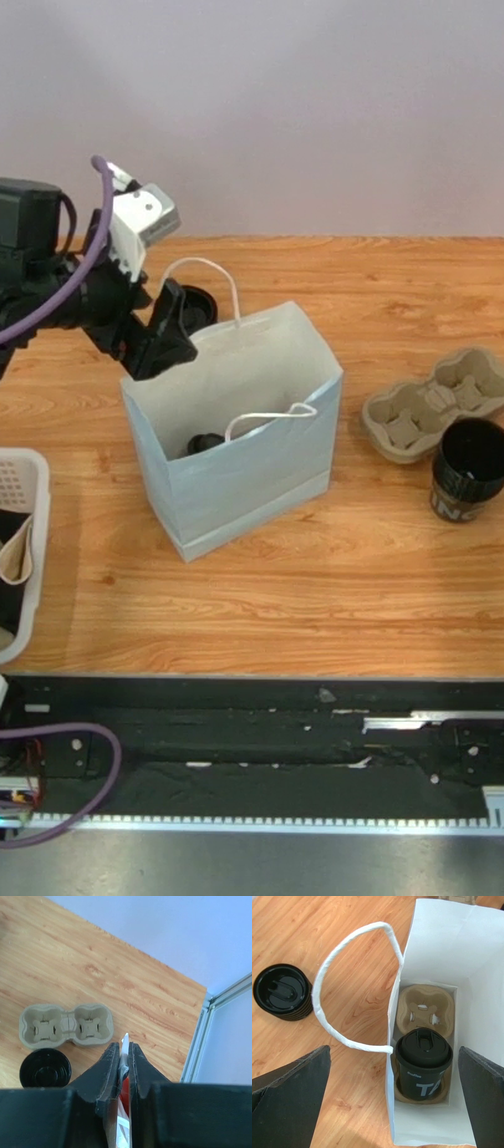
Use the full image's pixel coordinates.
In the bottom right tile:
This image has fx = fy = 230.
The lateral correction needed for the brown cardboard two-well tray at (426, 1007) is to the right.
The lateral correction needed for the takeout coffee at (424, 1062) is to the right.
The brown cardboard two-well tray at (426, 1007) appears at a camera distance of 46.5 centimeters.
